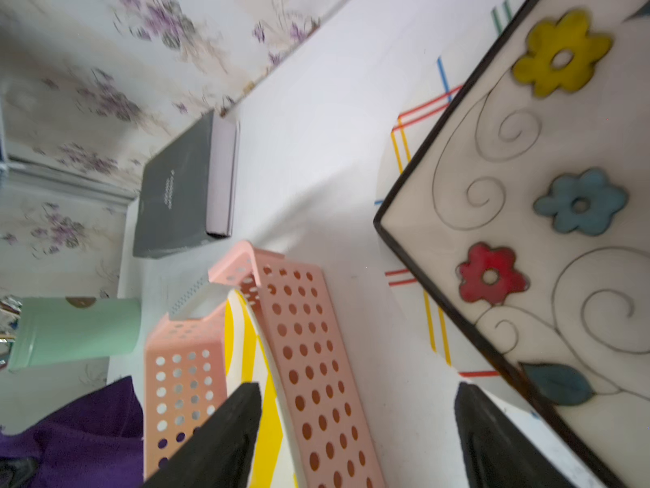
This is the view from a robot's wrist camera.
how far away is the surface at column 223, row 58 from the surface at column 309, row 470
Straight line: 49.8 centimetres.
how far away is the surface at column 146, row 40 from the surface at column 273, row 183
Straight line: 28.3 centimetres.
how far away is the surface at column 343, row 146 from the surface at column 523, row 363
Straight line: 22.9 centimetres.
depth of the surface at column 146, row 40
42.0 centimetres.
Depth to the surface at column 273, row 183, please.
Close to 35.5 centimetres.
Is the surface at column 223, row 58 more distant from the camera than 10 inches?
yes
